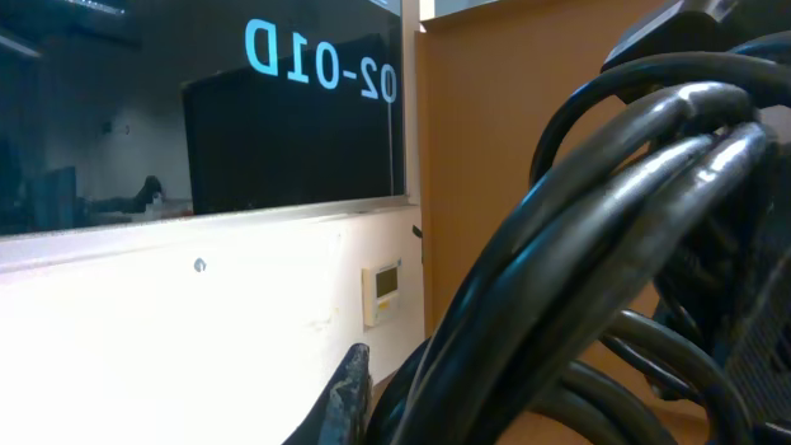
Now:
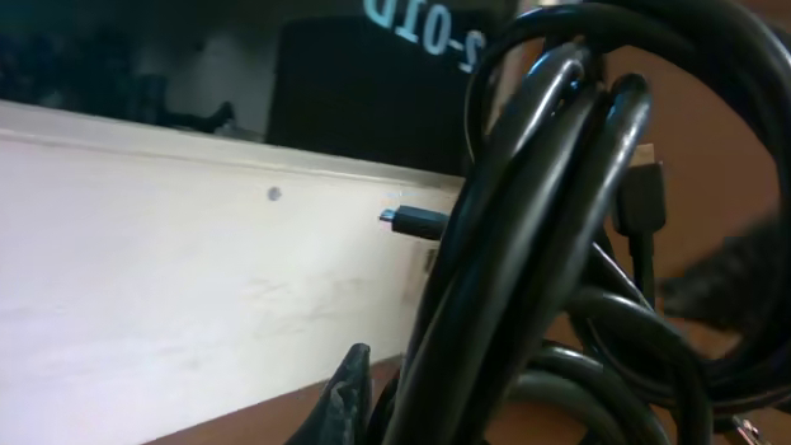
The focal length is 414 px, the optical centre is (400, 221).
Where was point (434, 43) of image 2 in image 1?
[328, 78]
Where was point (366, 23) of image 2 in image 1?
[255, 74]
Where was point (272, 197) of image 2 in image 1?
[201, 269]
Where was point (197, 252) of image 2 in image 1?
[134, 344]
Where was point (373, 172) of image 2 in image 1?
[302, 214]
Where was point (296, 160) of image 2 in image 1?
[218, 224]
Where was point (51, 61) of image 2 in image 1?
out of view
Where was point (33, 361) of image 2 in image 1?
out of view
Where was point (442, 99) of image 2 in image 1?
[353, 128]
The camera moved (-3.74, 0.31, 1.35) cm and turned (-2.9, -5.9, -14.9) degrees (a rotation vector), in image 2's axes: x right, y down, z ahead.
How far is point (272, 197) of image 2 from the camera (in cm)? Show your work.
Same point in image 1: (201, 269)
Lens distortion: small
Without the rotation = (201, 269) rotated by (2.9, 5.9, 14.9) degrees = (248, 201)
Shift in x = 248 - 272 = -24 px
Pixels from centre = 248 - 400 = -152 px
Depth = (focal length * move right - pixels from centre * move ahead) / shift = (414 * (-3.74) - (-152) * 1.35) / (-24) = (-1548.36 - (-205.2)) / (-24) = -1343.16 / (-24) = 56.0 cm
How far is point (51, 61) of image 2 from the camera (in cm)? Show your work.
Same point in image 1: out of view, so can't triangulate
Estimated depth ≈ 39.1 cm
